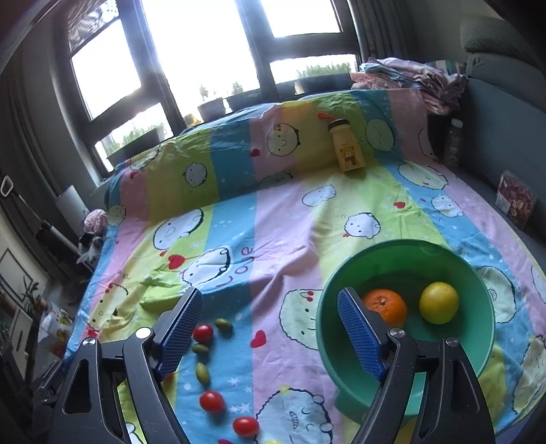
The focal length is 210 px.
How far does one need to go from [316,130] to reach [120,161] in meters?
1.326

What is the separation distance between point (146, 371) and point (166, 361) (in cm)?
1.6

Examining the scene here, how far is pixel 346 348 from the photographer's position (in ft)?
0.695

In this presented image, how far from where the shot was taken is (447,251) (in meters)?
0.190

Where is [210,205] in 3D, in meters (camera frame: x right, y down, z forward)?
(-0.168, -0.077, 0.562)

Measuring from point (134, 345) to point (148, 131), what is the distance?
1.412 meters

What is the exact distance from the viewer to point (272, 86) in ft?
3.273

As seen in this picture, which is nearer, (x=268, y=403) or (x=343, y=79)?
(x=268, y=403)

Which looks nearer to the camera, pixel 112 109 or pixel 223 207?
pixel 223 207

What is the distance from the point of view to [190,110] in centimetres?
111.1

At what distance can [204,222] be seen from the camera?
511 mm

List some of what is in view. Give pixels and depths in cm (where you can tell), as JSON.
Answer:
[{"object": "green bowl", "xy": [454, 259]}, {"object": "yellow bottle", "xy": [347, 148], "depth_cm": 47.2}, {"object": "yellow lemon", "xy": [438, 302], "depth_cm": 17.8}]

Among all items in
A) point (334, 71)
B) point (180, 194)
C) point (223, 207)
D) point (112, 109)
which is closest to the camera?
point (223, 207)

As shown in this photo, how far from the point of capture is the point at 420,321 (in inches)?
8.06

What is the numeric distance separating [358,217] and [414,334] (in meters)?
0.238

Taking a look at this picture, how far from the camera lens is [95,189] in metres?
1.009

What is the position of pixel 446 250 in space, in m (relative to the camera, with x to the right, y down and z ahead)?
(0.214, 0.020, 0.192)

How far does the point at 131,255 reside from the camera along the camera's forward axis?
0.471 meters
